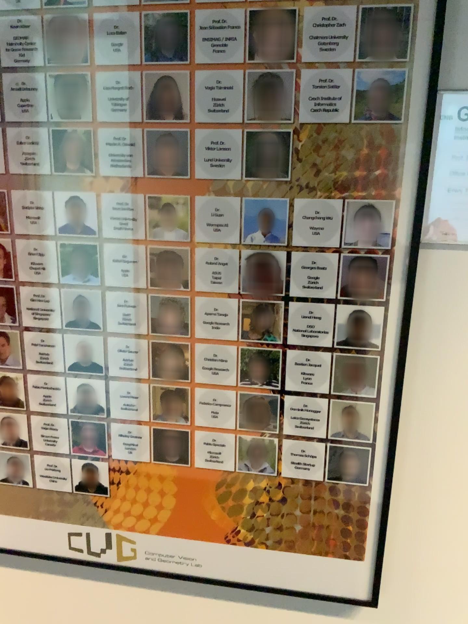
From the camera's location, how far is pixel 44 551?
40.4 inches

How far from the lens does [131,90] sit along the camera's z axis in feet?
2.56

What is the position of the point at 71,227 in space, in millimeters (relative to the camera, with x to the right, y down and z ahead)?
(-265, -128, 851)

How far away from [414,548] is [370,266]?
0.52 m

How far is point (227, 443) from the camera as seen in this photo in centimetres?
90

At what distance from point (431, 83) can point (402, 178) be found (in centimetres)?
13

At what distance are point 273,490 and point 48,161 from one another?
66 cm

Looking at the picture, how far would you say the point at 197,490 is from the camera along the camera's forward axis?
3.06 feet

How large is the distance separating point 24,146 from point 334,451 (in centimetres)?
71

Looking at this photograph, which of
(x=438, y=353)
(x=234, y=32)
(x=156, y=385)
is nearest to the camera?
(x=234, y=32)

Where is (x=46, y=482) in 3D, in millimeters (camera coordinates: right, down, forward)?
(-352, 335, 985)

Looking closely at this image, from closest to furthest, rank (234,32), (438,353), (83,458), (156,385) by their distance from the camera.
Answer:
(234,32) < (438,353) < (156,385) < (83,458)

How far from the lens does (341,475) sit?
880mm

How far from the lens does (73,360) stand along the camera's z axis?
91 centimetres

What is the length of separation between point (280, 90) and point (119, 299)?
1.35 feet

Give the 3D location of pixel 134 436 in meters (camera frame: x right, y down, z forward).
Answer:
(-0.18, 0.23, 0.93)

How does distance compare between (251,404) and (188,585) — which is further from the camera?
(188,585)

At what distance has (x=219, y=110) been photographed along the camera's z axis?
0.76m

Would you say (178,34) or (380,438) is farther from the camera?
(380,438)

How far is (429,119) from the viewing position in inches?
29.1

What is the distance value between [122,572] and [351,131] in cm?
92

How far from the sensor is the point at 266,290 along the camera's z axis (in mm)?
820

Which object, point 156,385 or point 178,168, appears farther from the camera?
point 156,385
